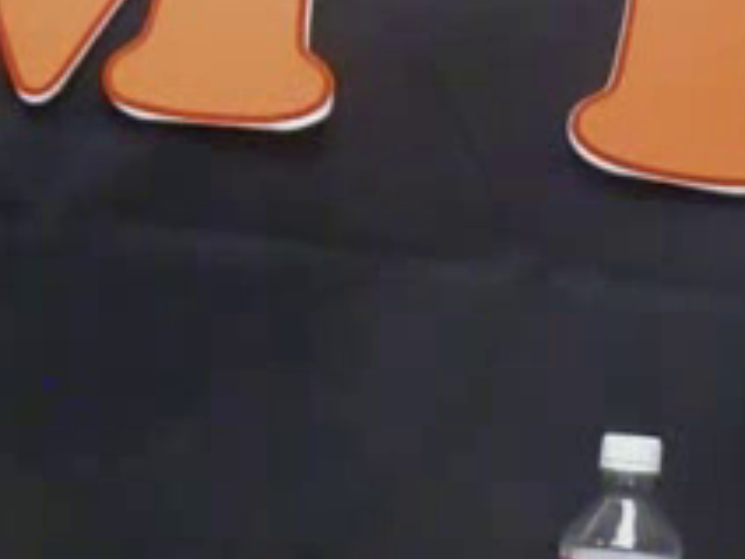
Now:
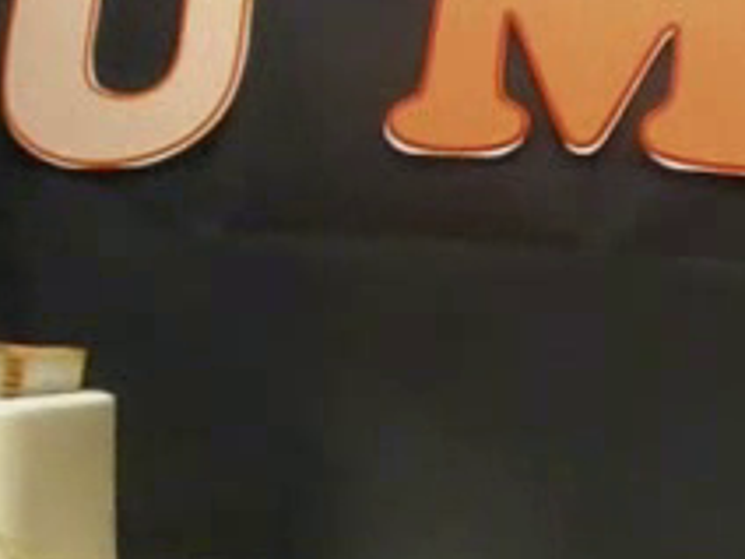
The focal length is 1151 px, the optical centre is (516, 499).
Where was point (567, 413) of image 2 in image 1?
out of view
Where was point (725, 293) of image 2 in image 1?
[183, 274]
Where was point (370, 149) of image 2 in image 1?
out of view
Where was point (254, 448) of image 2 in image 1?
out of view
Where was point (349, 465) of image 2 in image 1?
out of view
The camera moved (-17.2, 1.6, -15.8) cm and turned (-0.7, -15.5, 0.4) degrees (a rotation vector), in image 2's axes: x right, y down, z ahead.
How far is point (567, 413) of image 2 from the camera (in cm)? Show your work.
Match in image 1: out of view, so can't triangulate
Depth ≈ 85.8 cm
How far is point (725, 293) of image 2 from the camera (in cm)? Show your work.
Match in image 1: (183, 274)
Lens distortion: too large to triangulate
Depth ≈ 83.3 cm
